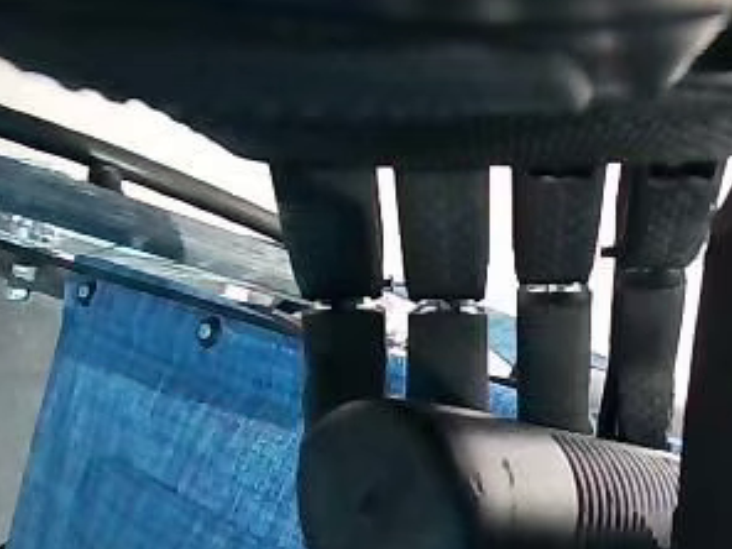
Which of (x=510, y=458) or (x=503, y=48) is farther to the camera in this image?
(x=510, y=458)

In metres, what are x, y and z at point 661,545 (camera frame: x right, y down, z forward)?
(0.039, 0.036, 0.091)

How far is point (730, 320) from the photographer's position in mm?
66

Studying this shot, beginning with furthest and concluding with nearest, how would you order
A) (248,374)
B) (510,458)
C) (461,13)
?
(248,374) > (510,458) > (461,13)

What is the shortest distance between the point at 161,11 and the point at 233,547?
13.24 inches

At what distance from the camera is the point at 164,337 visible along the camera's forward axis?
475 millimetres

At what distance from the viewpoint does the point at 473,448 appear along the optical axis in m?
0.090

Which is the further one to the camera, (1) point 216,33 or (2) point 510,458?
(2) point 510,458

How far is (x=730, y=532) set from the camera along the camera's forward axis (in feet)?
0.216

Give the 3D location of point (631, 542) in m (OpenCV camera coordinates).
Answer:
(0.035, 0.035, 0.091)

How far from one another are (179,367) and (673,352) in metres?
0.360

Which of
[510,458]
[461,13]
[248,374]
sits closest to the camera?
[461,13]

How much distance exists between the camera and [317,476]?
10.7 centimetres

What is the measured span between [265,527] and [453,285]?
243 mm

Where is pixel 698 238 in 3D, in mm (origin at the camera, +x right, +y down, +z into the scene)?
(57, -7, 126)

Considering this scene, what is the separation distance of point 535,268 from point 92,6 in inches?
3.88

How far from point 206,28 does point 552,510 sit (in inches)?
2.44

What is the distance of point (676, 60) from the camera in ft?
0.205

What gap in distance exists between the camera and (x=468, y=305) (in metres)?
0.153

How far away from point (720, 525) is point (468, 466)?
3.1 cm

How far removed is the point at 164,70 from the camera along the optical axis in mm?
68

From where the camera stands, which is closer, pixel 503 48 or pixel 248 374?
pixel 503 48

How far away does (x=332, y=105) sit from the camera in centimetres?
6.9
